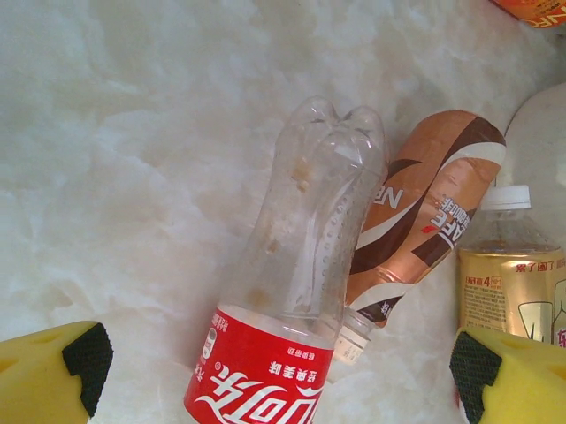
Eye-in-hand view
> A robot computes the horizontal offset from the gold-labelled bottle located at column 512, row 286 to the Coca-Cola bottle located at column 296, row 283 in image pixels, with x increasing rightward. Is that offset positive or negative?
negative
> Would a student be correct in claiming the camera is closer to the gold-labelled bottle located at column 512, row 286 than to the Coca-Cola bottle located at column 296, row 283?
no
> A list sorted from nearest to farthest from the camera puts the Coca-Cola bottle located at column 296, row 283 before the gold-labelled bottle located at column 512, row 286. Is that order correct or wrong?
correct
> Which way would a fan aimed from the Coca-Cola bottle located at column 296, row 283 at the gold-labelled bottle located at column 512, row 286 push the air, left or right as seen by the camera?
right
